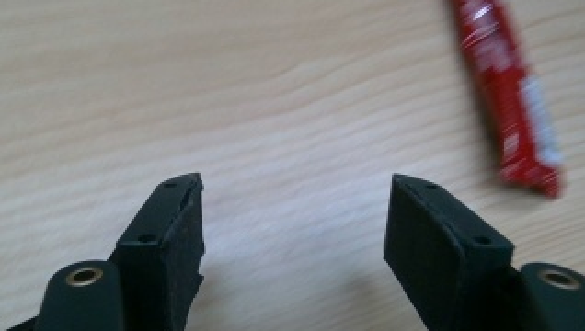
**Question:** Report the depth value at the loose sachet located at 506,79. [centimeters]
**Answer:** about 15.5cm

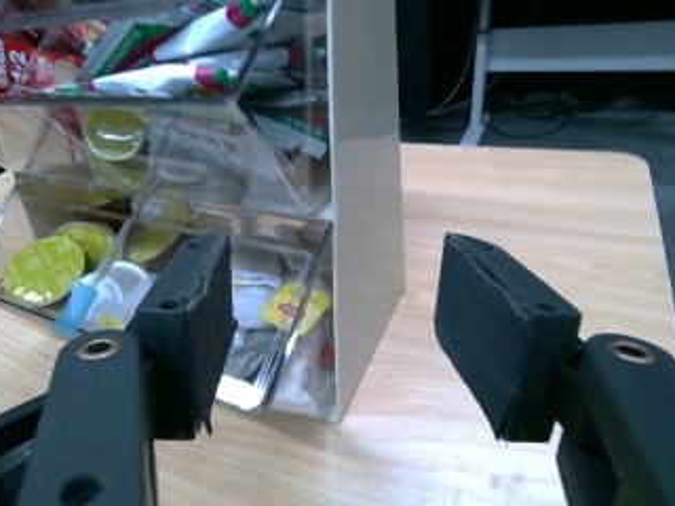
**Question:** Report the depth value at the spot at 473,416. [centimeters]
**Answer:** about 26.8cm

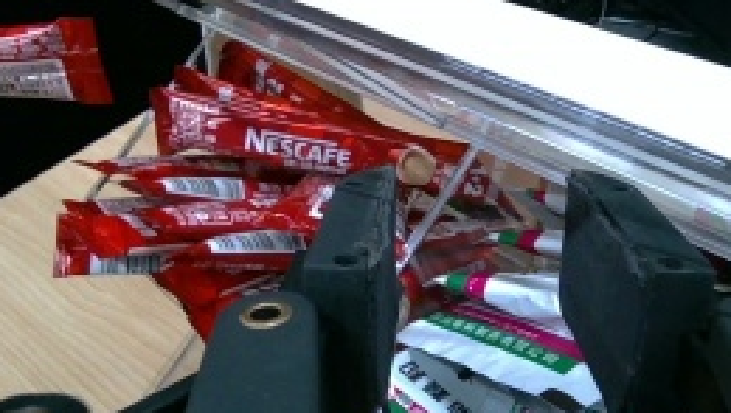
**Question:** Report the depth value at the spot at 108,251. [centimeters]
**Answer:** about 19.5cm

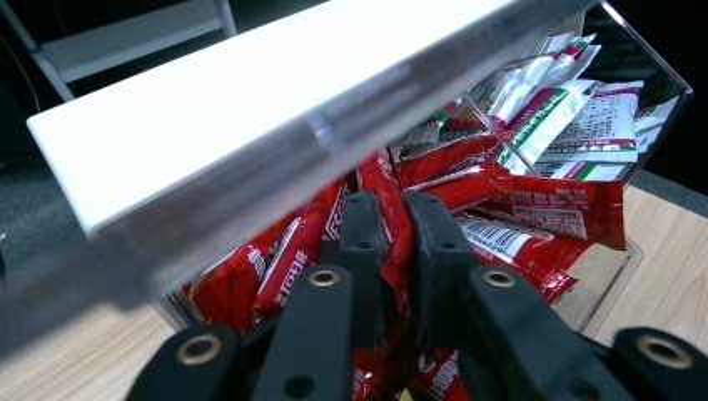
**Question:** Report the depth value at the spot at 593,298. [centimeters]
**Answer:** about 33.0cm

